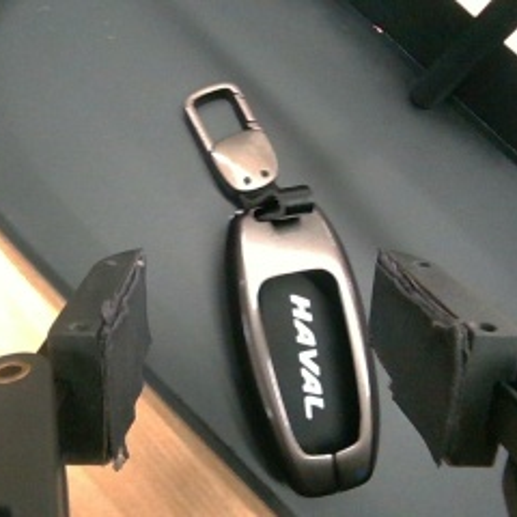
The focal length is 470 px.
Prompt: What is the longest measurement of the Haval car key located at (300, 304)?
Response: Roughly 13.1 centimetres.

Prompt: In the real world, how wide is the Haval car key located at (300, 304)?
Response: Roughly 3.6 centimetres.

